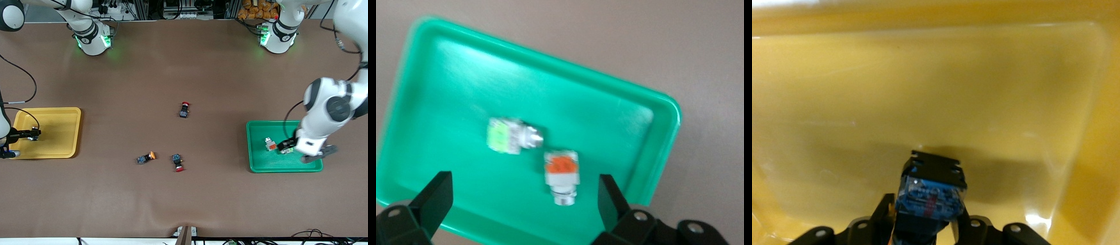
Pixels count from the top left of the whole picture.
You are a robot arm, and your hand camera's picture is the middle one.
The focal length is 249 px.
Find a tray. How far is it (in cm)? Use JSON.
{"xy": [436, 92], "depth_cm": 32.5}
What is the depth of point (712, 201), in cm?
31.7
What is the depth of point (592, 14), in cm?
30.4
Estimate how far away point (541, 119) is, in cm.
31.9
